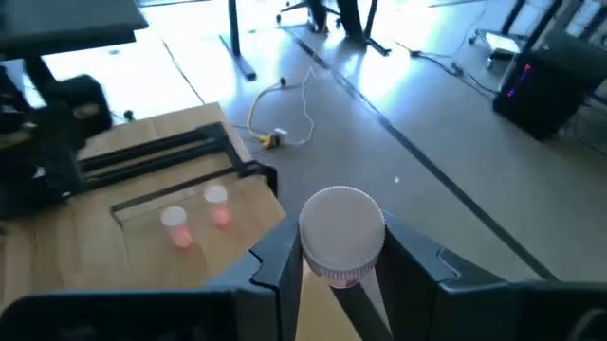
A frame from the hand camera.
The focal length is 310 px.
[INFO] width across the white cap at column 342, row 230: 27 mm
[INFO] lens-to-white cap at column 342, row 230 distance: 90 mm
